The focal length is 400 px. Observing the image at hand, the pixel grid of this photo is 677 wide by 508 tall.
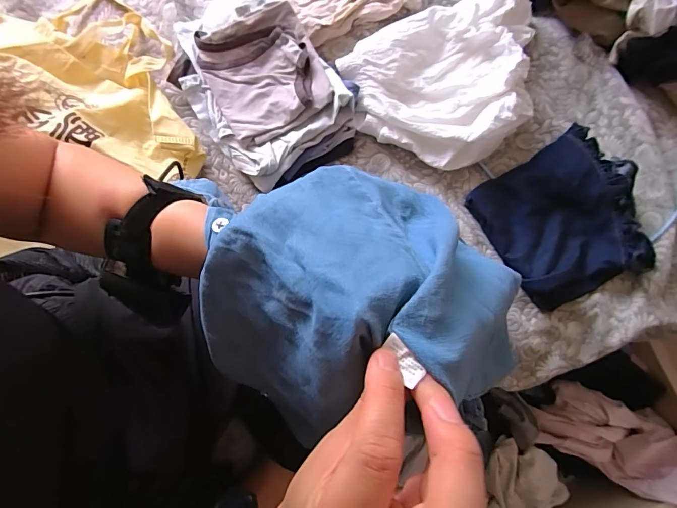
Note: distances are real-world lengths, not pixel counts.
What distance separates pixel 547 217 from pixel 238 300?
0.481 metres

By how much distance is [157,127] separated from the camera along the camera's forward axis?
0.537 metres

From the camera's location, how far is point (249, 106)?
0.561 m

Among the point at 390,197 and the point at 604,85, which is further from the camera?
the point at 604,85

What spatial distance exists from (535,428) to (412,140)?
2.027 feet

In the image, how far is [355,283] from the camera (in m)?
0.191

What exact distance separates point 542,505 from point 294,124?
2.712ft

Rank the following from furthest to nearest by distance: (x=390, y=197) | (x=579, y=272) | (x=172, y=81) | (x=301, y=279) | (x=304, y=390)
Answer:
(x=172, y=81) > (x=579, y=272) > (x=390, y=197) > (x=304, y=390) > (x=301, y=279)

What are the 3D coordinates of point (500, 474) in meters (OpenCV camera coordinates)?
(0.333, 0.453, 0.825)

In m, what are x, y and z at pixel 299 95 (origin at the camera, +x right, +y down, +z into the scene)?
(-0.052, -0.213, 0.540)

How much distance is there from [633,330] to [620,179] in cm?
20.1

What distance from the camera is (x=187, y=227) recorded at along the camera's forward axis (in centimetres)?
28.4

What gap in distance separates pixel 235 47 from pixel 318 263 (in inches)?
19.35

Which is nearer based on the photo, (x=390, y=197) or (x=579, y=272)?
(x=390, y=197)

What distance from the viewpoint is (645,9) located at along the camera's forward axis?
0.515 metres

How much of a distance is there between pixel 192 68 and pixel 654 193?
683 millimetres

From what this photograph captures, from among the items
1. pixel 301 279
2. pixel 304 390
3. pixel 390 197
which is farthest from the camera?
pixel 390 197

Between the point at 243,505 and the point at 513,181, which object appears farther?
the point at 513,181

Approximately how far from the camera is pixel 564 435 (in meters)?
0.764

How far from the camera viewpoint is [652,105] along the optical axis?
0.605 m

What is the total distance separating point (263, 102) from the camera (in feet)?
1.835

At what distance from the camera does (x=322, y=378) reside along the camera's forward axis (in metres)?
0.217

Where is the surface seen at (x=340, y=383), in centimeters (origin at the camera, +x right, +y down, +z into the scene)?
(0.1, 6.6, 20.6)
